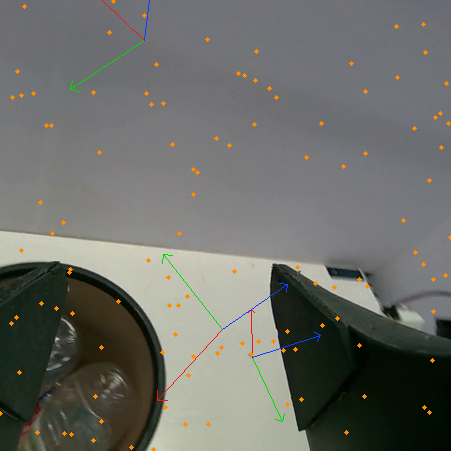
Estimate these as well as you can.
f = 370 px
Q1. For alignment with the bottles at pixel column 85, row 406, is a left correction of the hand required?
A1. yes

